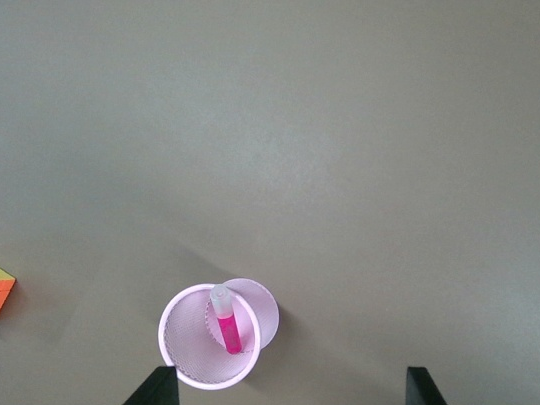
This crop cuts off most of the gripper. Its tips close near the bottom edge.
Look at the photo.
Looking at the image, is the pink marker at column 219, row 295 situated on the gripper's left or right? From what I can see, left.
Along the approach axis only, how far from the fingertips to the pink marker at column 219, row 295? 145 mm forward.
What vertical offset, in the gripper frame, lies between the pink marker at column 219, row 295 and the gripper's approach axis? That's 9 mm up, gripper frame.
